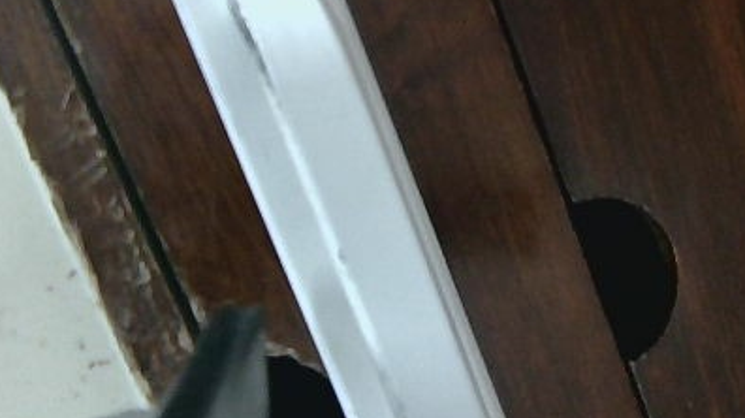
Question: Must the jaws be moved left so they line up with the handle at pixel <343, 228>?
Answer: yes

